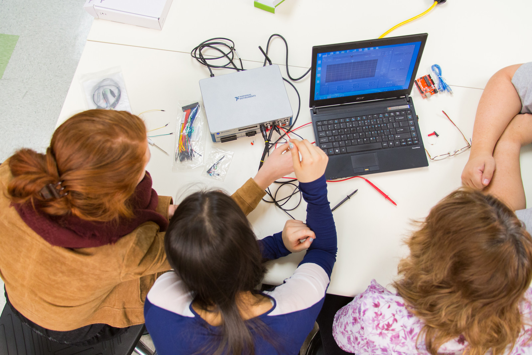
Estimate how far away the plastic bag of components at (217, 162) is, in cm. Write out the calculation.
Edge pixels: (221, 149), (212, 178)
Real size: about 10.2 cm
Size in pixels = sqrt((221 - 212)^2 + (178 - 149)^2) = 30 px
Focal length: about 300 px
Distance = focal length * real size / size in pixels = 300 * 10.2 / 30 = 102.0 cm
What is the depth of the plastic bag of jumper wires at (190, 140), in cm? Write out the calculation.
Edge pixels: (193, 102), (187, 169)
Real size: about 22.7 cm
Size in pixels = sqrt((193 - 187)^2 + (169 - 102)^2) = 67 px
Distance = focal length * real size / size in pixels = 300 * 22.7 / 67 = 101.6 cm
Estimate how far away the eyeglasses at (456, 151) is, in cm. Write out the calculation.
Edge pixels: (441, 111), (470, 148)
Real size: about 15.3 cm
Size in pixels = sqrt((470 - 441)^2 + (148 - 111)^2) = 47 px
Distance = focal length * real size / size in pixels = 300 * 15.3 / 47 = 97.7 cm
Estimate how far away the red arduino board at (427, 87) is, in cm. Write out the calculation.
Edge pixels: (418, 77), (429, 97)
Real size: about 7.8 cm
Size in pixels = sqrt((429 - 418)^2 + (97 - 77)^2) = 23 px
Distance = focal length * real size / size in pixels = 300 * 7.8 / 23 = 101.7 cm
